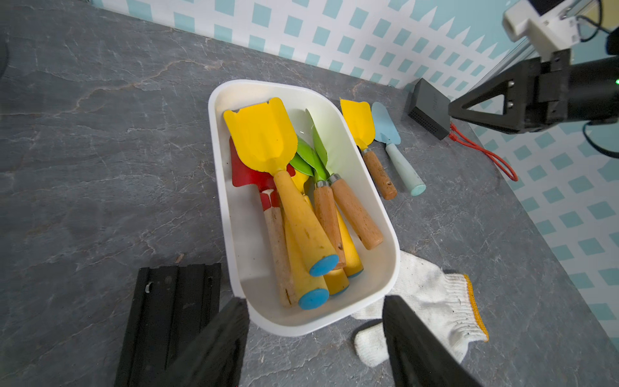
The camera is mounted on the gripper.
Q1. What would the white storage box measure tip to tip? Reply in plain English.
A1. 24.5 centimetres end to end.

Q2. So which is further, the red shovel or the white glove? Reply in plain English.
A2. The more distant is the white glove.

